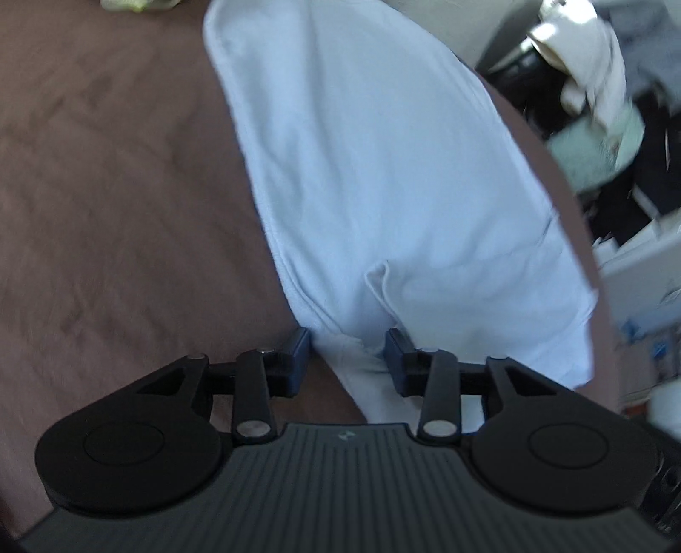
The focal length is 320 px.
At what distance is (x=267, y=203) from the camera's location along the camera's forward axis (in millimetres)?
159

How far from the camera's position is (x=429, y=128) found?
0.983 ft

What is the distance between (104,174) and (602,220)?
6.597 ft

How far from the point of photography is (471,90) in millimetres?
425

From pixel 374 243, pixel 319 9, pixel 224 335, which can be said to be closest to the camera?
pixel 224 335

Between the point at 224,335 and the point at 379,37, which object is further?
the point at 379,37

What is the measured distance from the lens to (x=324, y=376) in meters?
0.146

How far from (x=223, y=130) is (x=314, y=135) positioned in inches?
2.43

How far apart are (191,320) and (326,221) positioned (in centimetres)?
9.1

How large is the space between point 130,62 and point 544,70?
3.814ft

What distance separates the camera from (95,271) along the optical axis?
10.0cm

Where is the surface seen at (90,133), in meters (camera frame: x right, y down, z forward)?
(-0.130, -0.069, 0.111)

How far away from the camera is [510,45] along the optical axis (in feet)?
2.623

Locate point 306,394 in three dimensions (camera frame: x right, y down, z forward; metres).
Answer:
(-0.018, 0.058, 0.139)

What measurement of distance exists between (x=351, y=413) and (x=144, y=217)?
5.31 inches

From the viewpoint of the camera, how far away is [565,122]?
3.040 feet

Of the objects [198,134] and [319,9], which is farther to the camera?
[319,9]

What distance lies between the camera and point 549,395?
2.77 inches

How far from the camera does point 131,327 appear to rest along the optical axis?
0.340ft

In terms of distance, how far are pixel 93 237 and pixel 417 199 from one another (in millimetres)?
214

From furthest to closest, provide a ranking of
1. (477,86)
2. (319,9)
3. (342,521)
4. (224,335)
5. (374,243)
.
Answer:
(477,86), (319,9), (374,243), (224,335), (342,521)

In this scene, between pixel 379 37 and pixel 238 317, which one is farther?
pixel 379 37

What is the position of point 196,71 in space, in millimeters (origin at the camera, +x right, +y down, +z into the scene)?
(-99, -131, 164)
